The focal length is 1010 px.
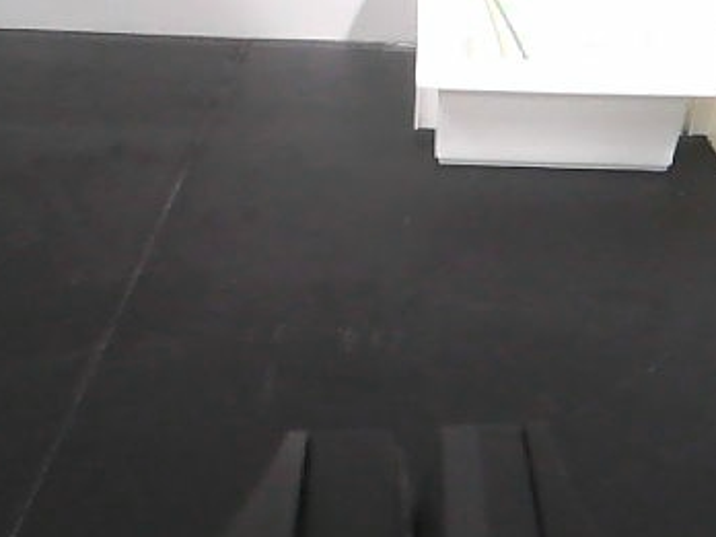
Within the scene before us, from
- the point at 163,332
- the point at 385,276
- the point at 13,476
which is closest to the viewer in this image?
the point at 13,476

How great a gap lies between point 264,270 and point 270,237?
0.03 m

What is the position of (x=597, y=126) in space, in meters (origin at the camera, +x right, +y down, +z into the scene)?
(0.127, -0.075, 0.533)

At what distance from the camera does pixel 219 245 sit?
1.591 feet

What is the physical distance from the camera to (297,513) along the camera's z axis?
9.7cm

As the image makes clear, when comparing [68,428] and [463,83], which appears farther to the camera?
[463,83]

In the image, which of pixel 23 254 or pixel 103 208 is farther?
pixel 103 208

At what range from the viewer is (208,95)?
0.64 metres

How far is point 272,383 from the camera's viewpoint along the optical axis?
1.298 ft

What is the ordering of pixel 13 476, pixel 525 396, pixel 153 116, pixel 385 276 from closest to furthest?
pixel 13 476 < pixel 525 396 < pixel 385 276 < pixel 153 116

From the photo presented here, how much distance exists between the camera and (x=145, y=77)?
669 millimetres

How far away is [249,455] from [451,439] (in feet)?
0.87

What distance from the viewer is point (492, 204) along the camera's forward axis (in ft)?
1.70

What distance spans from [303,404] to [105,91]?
13.28 inches

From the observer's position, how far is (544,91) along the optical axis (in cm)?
50.6

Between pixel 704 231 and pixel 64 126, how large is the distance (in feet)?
1.19

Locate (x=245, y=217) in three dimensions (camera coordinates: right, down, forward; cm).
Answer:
(-5.6, -2.5, 50.9)

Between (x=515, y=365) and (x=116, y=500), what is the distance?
159 mm

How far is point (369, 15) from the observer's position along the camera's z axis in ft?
2.38

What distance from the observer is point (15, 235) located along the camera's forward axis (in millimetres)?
493

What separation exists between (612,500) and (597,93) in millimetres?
236

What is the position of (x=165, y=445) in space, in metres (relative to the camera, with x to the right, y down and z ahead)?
(-0.068, 0.063, 0.367)

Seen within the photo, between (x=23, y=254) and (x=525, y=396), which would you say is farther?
(x=23, y=254)
